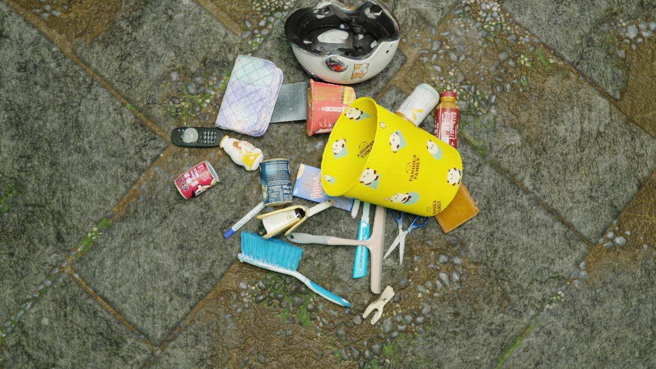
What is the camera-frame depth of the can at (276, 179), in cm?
117.5
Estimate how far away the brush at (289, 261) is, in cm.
117.7
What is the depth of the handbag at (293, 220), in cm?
112.7
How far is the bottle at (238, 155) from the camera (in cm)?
118.9
